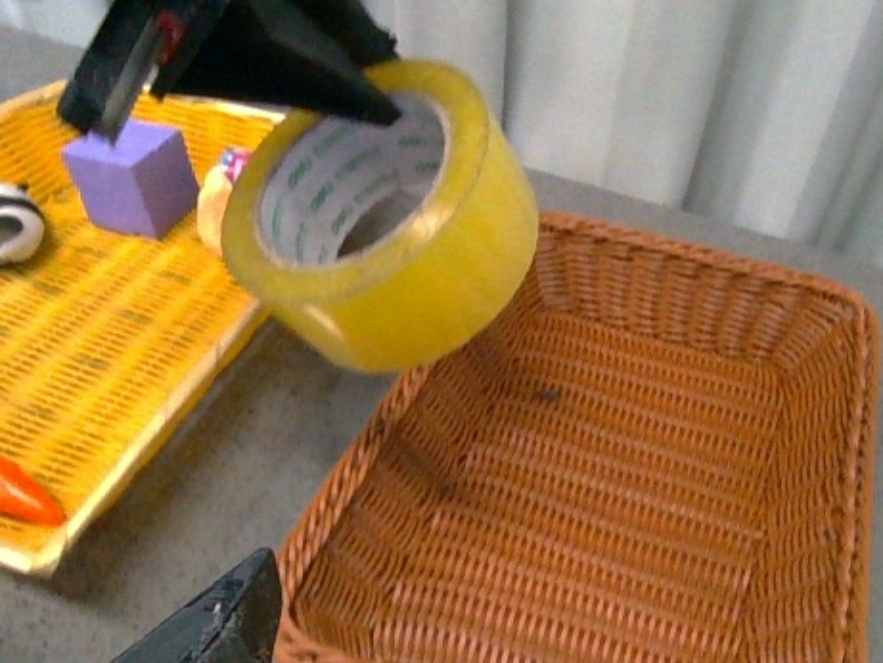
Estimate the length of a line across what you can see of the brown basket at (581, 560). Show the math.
Real size ~ 24.2 cm
Edges: (345, 455), (867, 586)
Apparent size = sqrt((867 - 345)**2 + (586 - 455)**2) = 538 px
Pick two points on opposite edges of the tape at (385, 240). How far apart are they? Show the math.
Real size ~ 10.1 cm
Edges: (258, 298), (510, 152)
Apparent size = sqrt((510 - 258)**2 + (298 - 152)**2) = 291 px
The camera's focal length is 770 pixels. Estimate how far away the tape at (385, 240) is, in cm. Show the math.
Depth = focal length * real size / apparent size = 770 * 10.1 / 291 = 26.7 cm
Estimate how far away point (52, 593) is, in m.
0.370
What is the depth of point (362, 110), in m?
0.278
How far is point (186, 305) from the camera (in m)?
0.512
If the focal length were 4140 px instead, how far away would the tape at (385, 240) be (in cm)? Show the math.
Depth = focal length * real size / apparent size = 4140 * 10.1 / 291 = 143.7 cm
